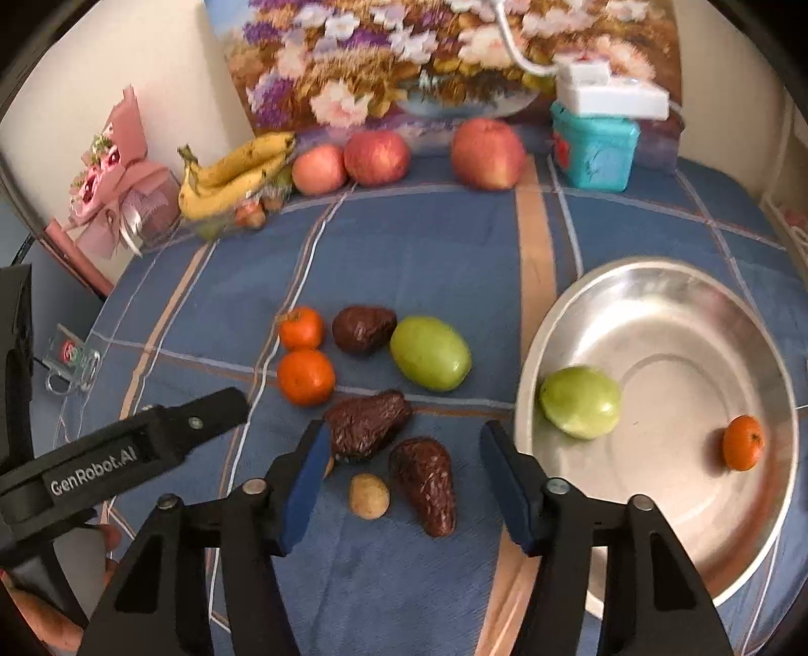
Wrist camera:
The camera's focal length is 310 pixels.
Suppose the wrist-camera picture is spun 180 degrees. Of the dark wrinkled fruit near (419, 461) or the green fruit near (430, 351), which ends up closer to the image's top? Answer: the dark wrinkled fruit
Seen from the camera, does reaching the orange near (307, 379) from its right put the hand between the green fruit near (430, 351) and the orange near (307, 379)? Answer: yes
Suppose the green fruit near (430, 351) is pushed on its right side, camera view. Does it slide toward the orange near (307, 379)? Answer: yes
